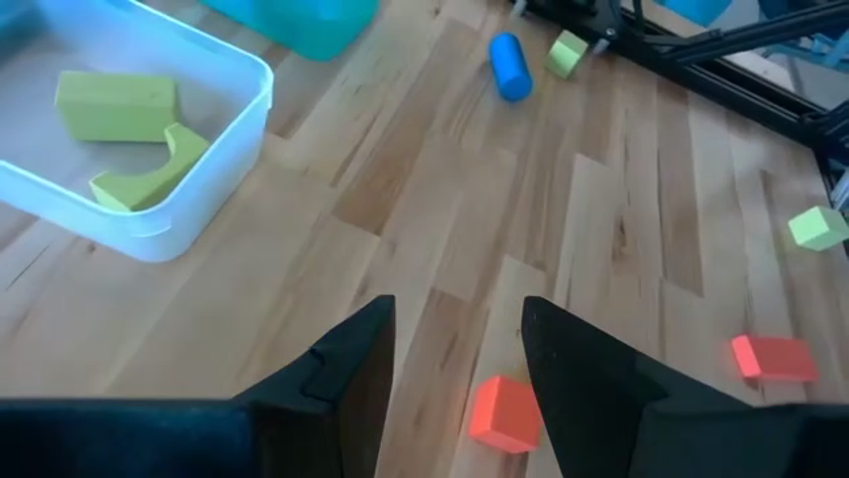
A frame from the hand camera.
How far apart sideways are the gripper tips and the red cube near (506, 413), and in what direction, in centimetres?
right 3.2 cm
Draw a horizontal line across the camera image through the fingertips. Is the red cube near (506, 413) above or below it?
below
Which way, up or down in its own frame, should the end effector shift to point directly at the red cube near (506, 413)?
down
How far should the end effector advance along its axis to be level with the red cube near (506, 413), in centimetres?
9.0 cm
